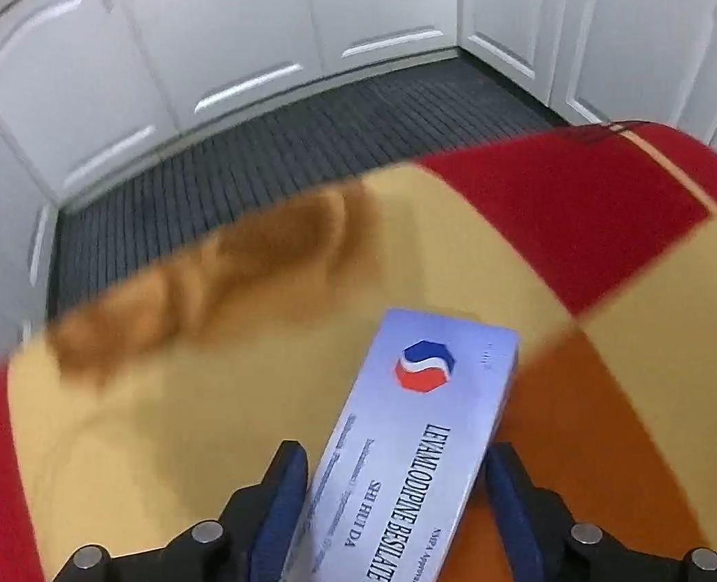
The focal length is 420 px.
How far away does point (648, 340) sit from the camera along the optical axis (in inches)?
5.47

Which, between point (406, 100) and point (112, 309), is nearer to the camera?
point (112, 309)

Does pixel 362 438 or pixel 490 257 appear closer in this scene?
pixel 362 438

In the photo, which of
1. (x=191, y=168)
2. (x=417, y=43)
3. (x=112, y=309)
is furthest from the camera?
(x=417, y=43)

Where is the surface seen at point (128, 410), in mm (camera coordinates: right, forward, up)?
(-98, 155, -46)

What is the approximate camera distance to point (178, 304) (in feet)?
0.59

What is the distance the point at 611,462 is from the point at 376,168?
0.95 meters

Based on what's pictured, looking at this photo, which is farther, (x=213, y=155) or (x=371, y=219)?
(x=213, y=155)

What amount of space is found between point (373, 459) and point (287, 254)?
0.345ft

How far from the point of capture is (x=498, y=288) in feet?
0.53

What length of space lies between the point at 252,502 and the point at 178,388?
86 millimetres

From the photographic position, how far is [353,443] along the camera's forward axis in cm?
11.0

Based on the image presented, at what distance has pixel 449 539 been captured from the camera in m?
0.09

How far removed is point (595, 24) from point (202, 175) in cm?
105.4

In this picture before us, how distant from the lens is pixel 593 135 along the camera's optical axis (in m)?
0.21

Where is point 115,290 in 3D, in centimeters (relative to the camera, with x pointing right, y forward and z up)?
(-12.5, 19.2, 0.4)

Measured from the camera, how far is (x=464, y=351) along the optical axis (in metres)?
0.12

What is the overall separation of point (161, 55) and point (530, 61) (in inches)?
39.10

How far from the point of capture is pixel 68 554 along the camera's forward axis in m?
0.12

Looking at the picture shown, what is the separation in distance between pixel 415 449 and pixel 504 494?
27 millimetres

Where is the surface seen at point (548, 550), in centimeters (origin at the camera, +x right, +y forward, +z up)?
(3.7, 6.6, -5.0)

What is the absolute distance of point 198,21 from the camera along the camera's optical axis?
2.960 ft

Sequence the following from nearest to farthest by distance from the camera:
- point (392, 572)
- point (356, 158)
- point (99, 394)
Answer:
point (392, 572), point (99, 394), point (356, 158)
